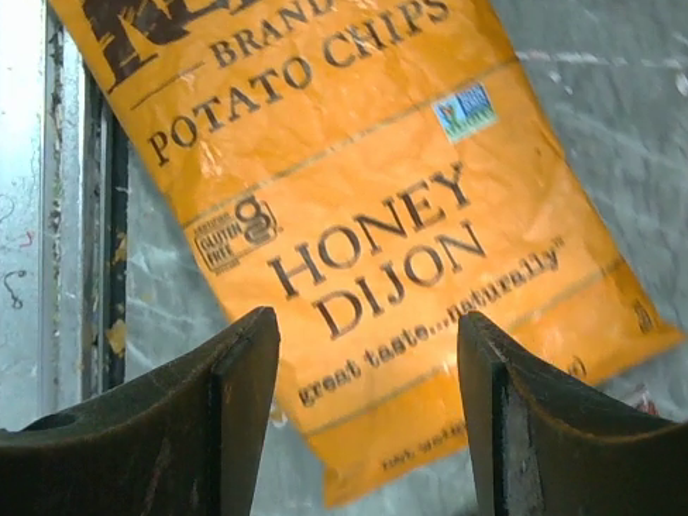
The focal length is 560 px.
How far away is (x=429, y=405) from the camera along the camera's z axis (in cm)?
22.2

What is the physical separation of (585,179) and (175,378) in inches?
8.42

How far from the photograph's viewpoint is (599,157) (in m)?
0.25

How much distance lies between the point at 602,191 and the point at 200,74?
0.604ft

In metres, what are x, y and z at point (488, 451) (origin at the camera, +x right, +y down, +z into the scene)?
(0.028, 0.038, 0.106)

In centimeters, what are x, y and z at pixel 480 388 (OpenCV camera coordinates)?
(2.9, 2.7, 11.5)

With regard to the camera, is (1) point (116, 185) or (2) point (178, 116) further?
(1) point (116, 185)

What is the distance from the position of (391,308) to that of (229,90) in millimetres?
109

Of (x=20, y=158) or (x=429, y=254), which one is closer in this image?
(x=429, y=254)

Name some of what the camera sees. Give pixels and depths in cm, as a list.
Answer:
- big orange chip bag [350, 158]: 22.5 cm

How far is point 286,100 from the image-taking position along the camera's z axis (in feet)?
0.74

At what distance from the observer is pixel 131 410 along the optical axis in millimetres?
83

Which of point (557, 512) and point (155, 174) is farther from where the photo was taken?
point (155, 174)

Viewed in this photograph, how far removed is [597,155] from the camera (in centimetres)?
24.8

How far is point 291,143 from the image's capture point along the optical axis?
0.739 ft

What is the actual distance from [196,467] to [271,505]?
7.65 inches

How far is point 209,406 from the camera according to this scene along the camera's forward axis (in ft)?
0.32

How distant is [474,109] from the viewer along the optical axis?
0.734 ft
